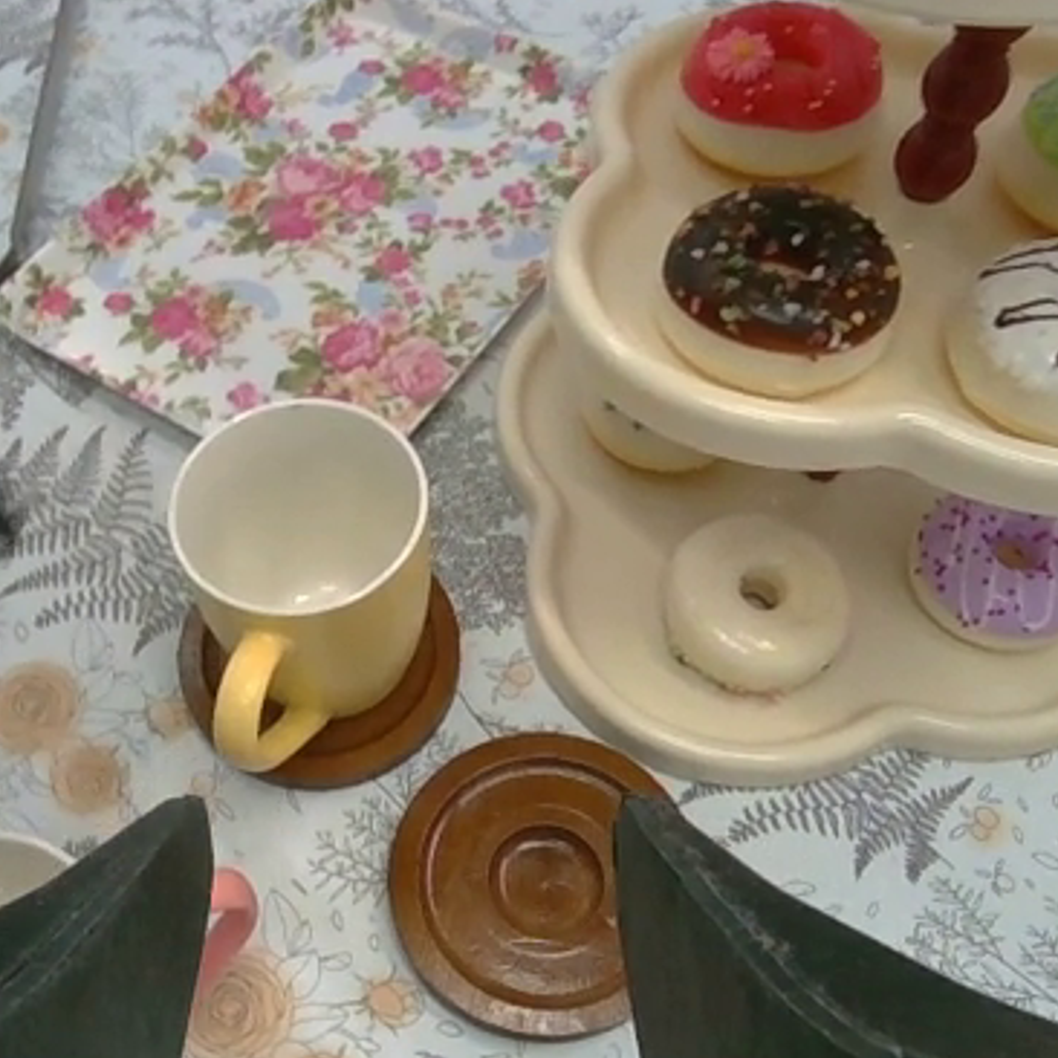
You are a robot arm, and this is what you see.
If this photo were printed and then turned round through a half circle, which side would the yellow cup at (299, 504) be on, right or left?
right
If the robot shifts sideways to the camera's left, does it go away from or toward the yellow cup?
toward
